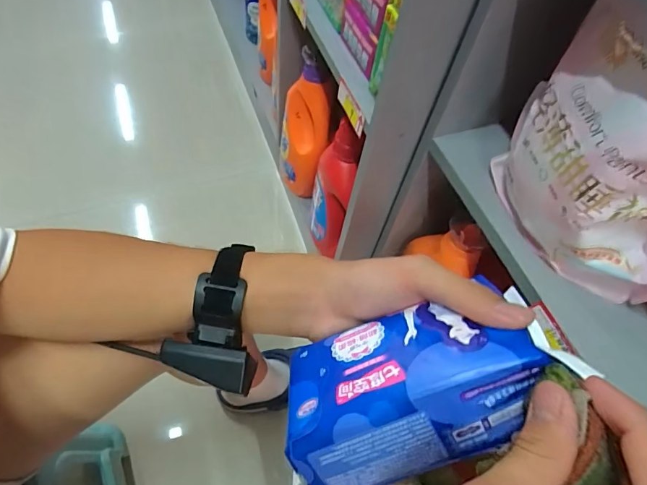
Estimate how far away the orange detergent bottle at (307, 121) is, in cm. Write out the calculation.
Edges: (309, 48), (296, 196)
Physical size ≈ 31.3 cm
Apparent size = sqrt((309 - 296)^2 + (196 - 48)^2) = 149 px
Focal length ≈ 410 px
Distance from the camera = focal length * physical size / apparent size = 410 * 31.3 / 149 = 86.1 cm
